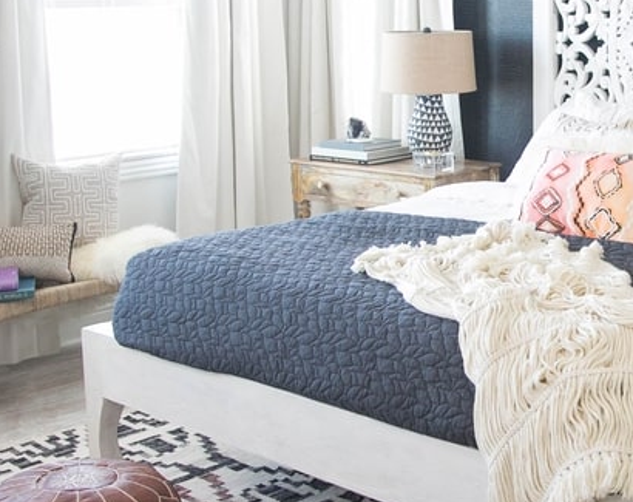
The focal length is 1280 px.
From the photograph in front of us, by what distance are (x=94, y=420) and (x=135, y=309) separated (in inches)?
17.4

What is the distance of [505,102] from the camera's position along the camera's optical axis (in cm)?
526

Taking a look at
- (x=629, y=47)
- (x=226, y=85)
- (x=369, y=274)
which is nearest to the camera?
(x=369, y=274)

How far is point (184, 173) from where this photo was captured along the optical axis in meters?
5.66

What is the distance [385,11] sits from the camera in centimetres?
553

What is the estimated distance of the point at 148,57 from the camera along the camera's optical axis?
18.7 feet

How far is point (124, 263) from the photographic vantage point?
192 inches

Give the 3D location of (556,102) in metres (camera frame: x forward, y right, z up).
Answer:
(4.98, 0.95, 0.59)

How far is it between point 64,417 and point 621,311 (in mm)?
2388

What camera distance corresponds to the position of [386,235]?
3.80 m

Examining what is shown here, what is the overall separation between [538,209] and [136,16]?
2.48 meters

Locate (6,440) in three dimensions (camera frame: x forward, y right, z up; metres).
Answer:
(4.31, -0.98, -0.61)

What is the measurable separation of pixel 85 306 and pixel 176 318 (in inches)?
76.2

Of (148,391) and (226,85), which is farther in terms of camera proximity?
(226,85)

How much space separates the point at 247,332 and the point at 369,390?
0.47m

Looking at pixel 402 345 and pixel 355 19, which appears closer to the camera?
pixel 402 345

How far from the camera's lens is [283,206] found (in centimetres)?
593

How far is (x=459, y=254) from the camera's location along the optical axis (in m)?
3.34

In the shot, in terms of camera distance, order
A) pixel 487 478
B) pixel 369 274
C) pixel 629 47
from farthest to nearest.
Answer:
1. pixel 629 47
2. pixel 369 274
3. pixel 487 478

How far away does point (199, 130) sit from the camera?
5.66 m

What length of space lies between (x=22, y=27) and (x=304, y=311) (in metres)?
2.44

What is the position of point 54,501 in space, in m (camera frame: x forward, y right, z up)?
(2.95, -0.57, -0.55)

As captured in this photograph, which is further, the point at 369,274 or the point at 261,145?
the point at 261,145
